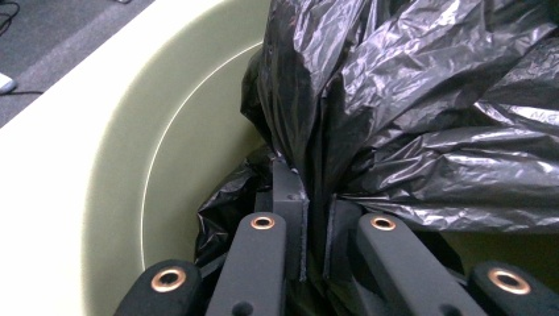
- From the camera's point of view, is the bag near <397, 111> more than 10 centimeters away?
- no
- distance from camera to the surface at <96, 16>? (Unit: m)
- 1.46 meters
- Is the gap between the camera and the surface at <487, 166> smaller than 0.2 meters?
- yes
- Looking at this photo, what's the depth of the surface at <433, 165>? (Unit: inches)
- 3 inches
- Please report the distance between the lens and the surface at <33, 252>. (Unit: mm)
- 273 millimeters
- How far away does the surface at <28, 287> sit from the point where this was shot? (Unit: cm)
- 26 centimeters
